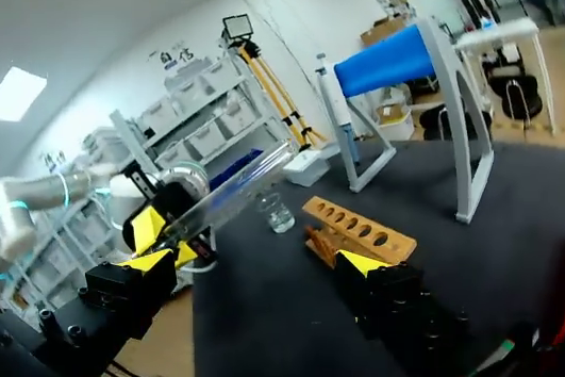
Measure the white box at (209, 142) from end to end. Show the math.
Real size ≈ 22.1 cm
Edge pixels: (200, 128), (215, 151)
Size in the image = √((215 - 200)² + (151 - 128)²) = 27 px
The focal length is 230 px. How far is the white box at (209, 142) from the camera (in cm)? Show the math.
Distance from the camera = focal length · real size / size in the image = 230 · 22.1 / 27 = 188.3 cm
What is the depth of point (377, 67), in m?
0.289
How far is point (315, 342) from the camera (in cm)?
22.9
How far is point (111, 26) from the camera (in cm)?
151.2
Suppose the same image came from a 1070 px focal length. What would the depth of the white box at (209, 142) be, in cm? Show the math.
Distance from the camera = focal length · real size / size in the image = 1070 · 22.1 / 27 = 875.8 cm
